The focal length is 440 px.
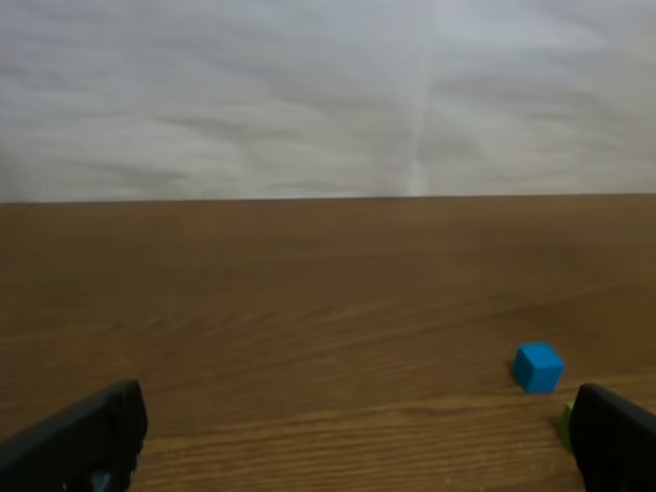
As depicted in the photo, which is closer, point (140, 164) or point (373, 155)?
point (140, 164)

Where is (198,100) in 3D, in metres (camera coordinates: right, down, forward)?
(-0.162, -0.184, 0.569)

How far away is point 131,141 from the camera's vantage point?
1.901ft

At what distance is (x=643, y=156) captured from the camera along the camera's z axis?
72.1 centimetres

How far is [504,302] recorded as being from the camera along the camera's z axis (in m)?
0.446

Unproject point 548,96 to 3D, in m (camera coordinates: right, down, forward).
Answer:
(0.329, -0.223, 0.639)

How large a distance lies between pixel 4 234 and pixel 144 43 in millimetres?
268

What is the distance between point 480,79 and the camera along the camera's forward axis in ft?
2.005

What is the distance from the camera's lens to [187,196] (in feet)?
2.064

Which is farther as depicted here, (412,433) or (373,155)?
(373,155)

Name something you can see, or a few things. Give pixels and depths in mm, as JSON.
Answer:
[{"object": "pale wall", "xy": [362, 94], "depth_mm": 598}, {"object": "blue cube", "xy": [539, 368], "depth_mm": 328}]

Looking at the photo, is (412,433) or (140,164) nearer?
(412,433)

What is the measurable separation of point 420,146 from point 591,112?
0.279 m

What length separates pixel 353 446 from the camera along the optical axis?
292 mm

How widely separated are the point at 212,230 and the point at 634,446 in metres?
0.518

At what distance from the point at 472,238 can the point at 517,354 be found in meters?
0.243

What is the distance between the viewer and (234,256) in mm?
499

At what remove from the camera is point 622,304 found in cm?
45.4
